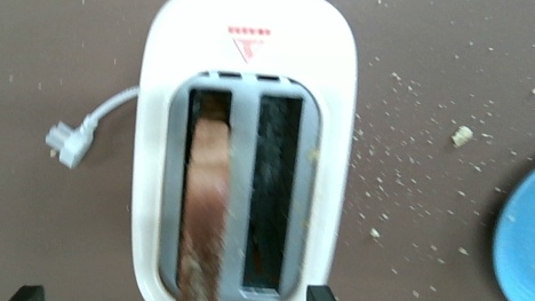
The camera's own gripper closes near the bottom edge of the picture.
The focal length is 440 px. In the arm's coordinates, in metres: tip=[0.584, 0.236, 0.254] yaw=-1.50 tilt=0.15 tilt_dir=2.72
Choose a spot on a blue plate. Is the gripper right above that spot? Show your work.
Blue plate: pixel (529, 245)
Where the gripper would land: (186, 253)
Gap right in the image ≈ 0.302 m
Gap up in the image ≈ -0.112 m
Image right, in the arm's axes = (cos(yaw), sin(yaw)) = (cos(-1.50), sin(-1.50)) = (0.071, -0.997)
Image up, in the arm's axes = (-sin(yaw), cos(yaw)) = (0.997, 0.071)
Move = gap right * image right + gap up * image up = 0.302 * (0.071, -0.997) + (-0.112) * (0.997, 0.071) = (-0.090, -0.309) m
New position = tip + move = (0.584, 0.236) + (-0.090, -0.309) = (0.494, -0.073) m
Length of the move = sqrt((-0.090)^2 + (-0.309)^2) = 0.322 m
Lined up (within 0.02 m)? 0.322 >= 0.02, so no
